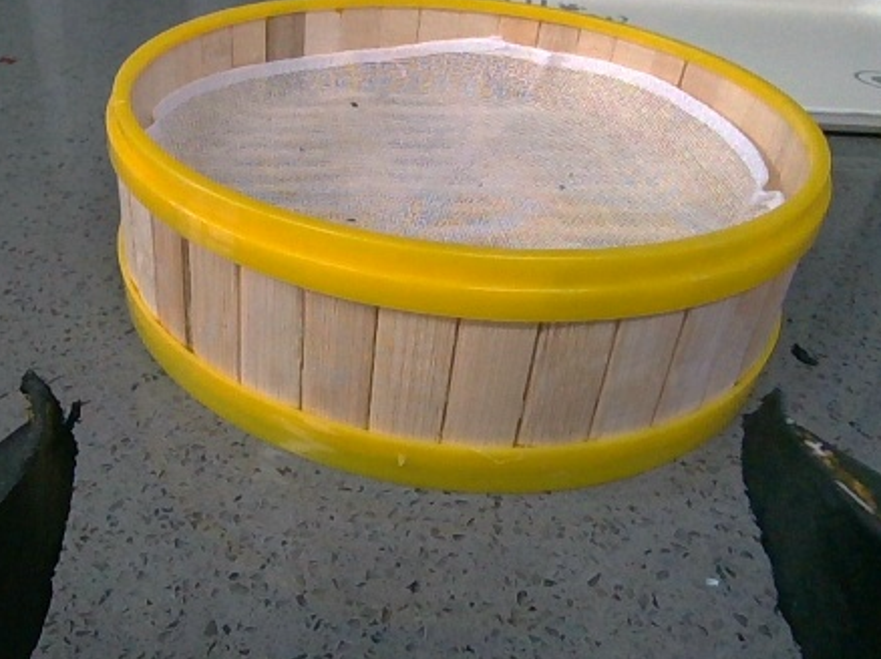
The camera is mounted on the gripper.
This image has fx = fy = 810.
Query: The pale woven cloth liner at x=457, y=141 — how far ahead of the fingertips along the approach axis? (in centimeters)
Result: About 21.6 centimeters, forward only.
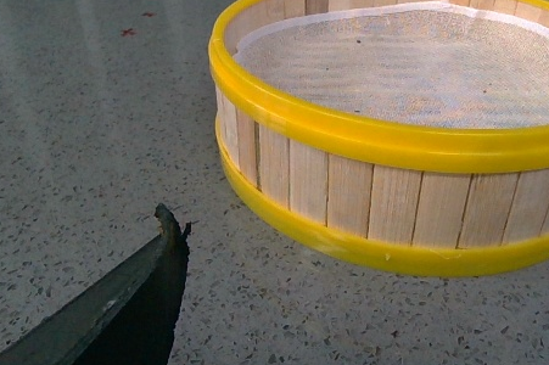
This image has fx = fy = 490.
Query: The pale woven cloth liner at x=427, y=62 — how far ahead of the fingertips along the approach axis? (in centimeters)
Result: About 22.0 centimeters, forward only.
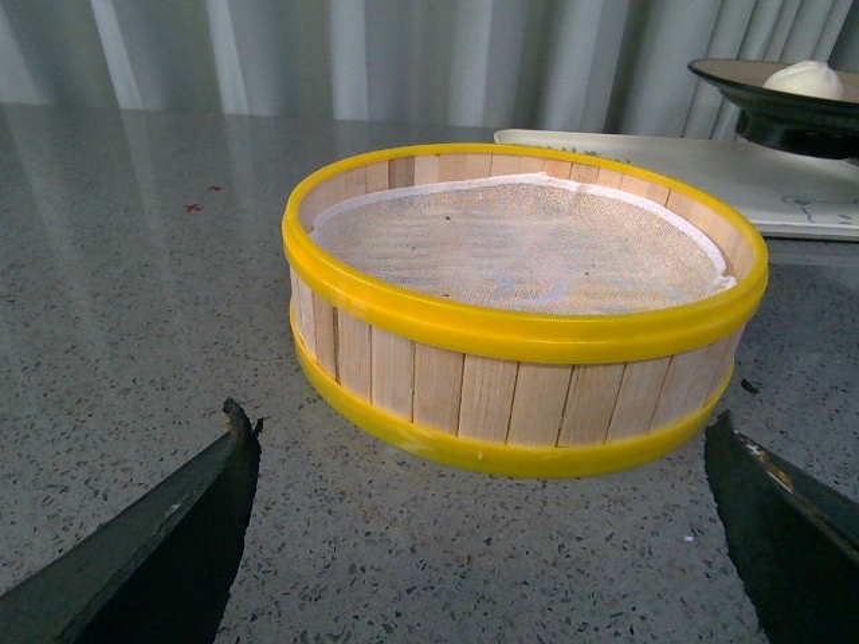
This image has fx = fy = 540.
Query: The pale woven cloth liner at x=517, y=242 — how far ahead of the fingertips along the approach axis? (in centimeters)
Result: About 21.9 centimeters, forward only.
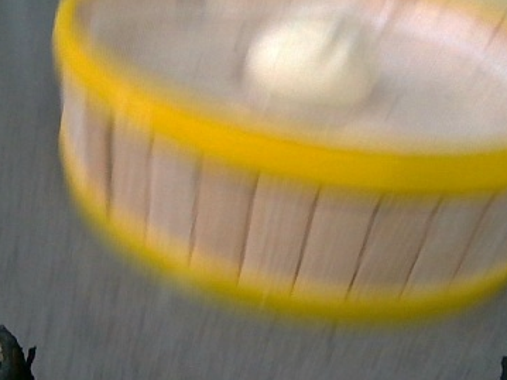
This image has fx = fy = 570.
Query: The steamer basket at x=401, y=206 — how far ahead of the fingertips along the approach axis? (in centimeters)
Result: About 6.3 centimeters, forward only.
